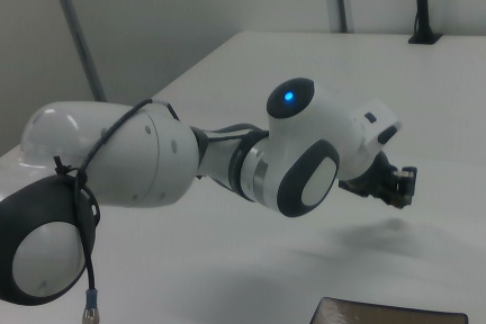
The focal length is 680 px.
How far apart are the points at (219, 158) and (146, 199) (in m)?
0.231
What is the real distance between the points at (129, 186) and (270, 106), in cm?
25.9
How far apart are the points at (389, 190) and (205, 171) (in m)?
0.315
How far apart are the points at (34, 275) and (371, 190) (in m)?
0.629
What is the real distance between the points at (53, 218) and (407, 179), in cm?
60.3
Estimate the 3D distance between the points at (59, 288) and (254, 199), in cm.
37.2
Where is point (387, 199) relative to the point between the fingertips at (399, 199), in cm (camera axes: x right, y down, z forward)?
-2.1, 0.0, -0.3
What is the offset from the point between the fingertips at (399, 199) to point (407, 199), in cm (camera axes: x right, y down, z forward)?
0.9, -0.1, -2.6
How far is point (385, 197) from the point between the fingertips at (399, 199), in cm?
2.8
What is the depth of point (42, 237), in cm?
57.1
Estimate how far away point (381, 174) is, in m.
1.024
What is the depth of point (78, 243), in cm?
60.0
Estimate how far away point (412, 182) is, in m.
1.041
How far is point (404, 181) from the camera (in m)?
1.055
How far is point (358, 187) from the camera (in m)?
1.032
